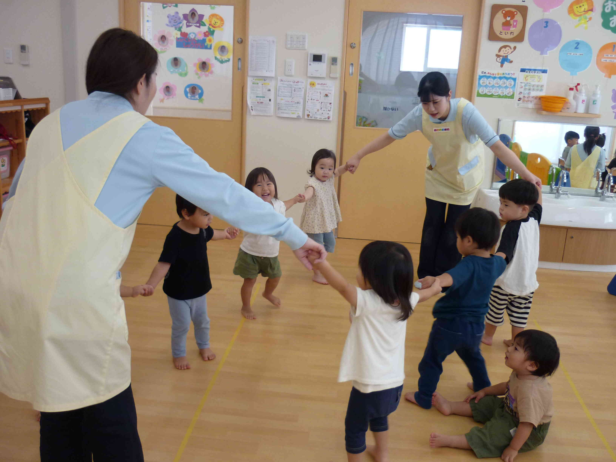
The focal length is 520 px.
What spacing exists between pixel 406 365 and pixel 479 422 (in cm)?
46

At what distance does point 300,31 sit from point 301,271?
6.38ft

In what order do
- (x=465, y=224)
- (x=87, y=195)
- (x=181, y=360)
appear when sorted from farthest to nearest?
(x=181, y=360) → (x=465, y=224) → (x=87, y=195)

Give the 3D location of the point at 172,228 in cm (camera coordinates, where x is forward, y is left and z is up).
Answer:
(217, 56, 1)

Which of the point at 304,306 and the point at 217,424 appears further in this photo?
the point at 304,306

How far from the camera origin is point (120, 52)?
1.18 metres

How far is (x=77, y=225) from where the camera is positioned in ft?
3.62

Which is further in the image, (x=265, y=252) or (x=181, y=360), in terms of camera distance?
(x=265, y=252)

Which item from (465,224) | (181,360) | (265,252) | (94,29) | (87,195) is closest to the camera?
(87,195)

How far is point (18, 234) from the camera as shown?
1.14 m

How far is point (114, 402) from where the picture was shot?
1.24m

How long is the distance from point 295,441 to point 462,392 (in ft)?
2.69

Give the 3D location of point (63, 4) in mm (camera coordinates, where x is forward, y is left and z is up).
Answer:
(4324, 2031, 1878)

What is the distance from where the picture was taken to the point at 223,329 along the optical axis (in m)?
2.78

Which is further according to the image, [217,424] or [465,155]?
[465,155]

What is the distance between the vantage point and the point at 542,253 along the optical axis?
3.95 meters

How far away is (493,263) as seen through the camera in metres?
1.96

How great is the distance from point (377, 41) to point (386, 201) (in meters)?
1.30

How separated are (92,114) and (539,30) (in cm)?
383

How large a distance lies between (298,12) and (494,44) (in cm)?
156

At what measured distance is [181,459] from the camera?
5.90ft

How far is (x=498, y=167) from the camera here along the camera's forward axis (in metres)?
4.29

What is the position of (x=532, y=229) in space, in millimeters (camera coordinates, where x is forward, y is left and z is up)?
(2398, -1035, 5)
